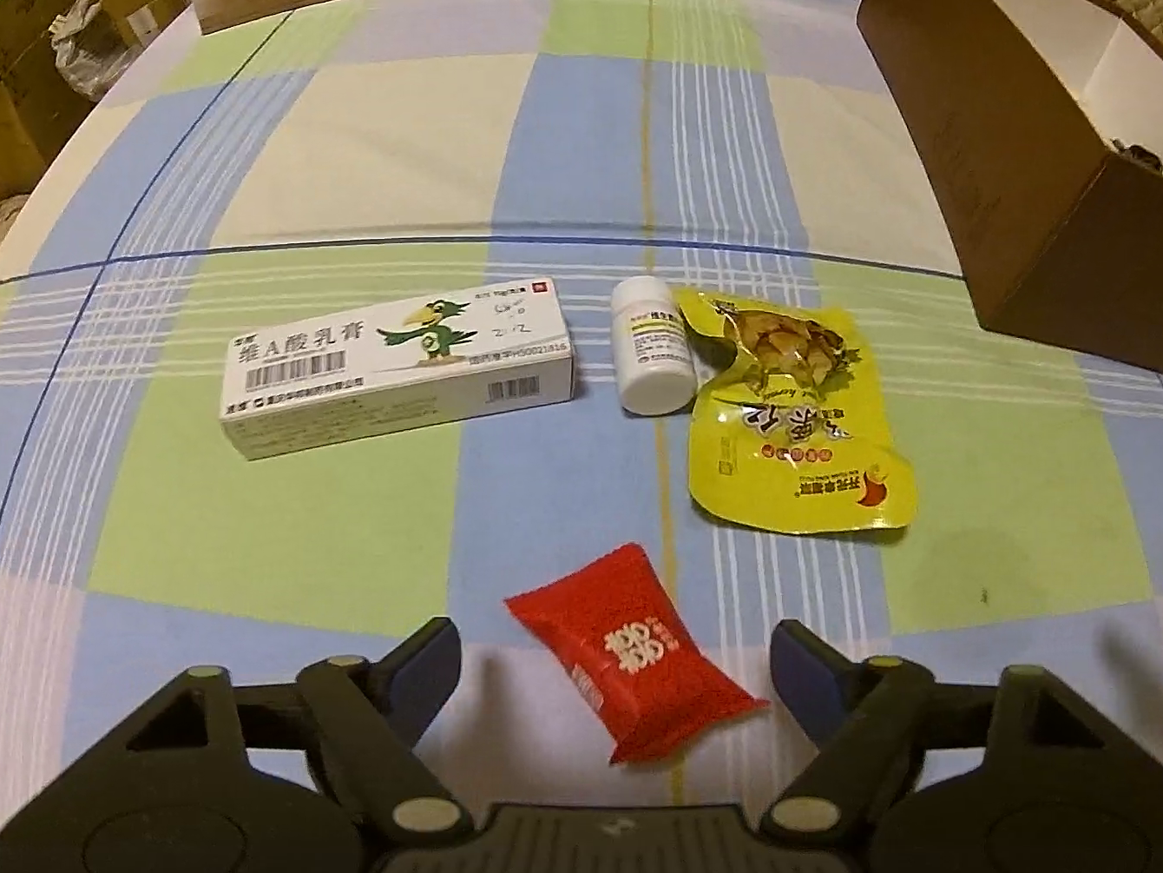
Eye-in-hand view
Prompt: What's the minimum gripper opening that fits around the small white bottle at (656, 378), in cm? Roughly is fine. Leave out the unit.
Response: 3

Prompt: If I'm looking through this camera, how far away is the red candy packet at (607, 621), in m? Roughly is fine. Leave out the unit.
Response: 0.15

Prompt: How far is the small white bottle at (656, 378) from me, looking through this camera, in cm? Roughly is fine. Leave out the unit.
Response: 22

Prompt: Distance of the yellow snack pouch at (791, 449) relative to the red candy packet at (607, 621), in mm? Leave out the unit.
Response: 103

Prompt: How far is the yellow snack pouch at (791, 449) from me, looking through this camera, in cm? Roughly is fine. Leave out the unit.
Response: 22

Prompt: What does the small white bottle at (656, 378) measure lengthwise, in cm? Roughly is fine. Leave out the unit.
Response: 5

